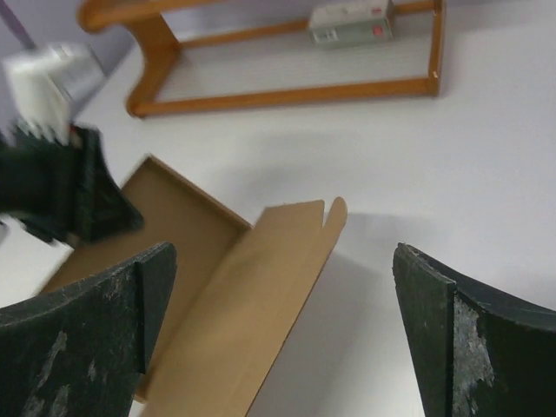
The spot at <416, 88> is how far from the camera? 0.439 meters
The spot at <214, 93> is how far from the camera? 0.614 meters
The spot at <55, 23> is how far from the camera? 0.730 meters
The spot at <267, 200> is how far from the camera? 0.453 meters
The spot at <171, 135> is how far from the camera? 0.596 meters
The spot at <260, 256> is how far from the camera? 0.372 meters
